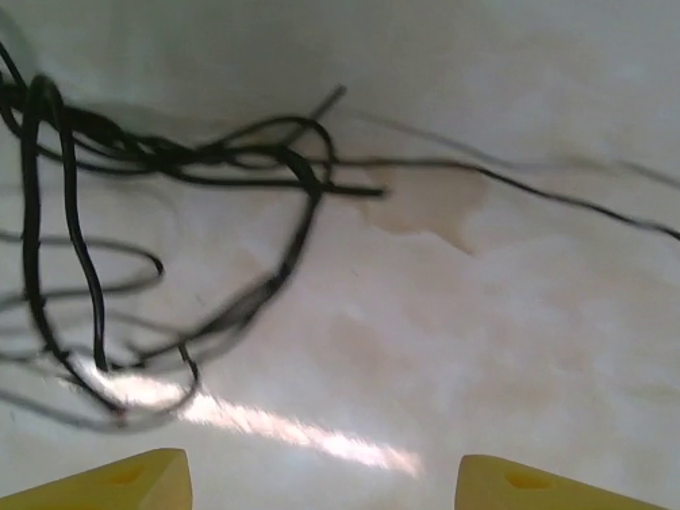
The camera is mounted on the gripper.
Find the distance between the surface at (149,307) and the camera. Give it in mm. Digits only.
154

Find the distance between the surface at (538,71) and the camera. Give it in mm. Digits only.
159

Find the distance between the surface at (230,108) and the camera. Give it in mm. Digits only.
146

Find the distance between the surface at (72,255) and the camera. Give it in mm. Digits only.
147

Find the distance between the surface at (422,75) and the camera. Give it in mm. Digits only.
153

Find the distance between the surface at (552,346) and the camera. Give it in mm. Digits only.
180

